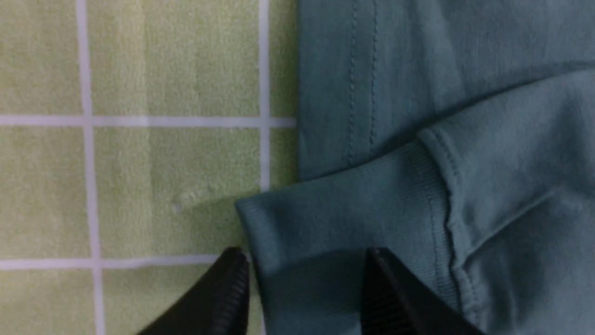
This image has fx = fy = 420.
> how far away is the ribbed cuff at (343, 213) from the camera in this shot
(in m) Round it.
Roughly 0.12 metres.
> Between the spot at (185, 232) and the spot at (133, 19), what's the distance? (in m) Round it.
Roughly 0.06 metres.
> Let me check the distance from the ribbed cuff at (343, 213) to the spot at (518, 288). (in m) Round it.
Roughly 0.06 metres.
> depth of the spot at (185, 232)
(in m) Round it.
Roughly 0.12 metres.
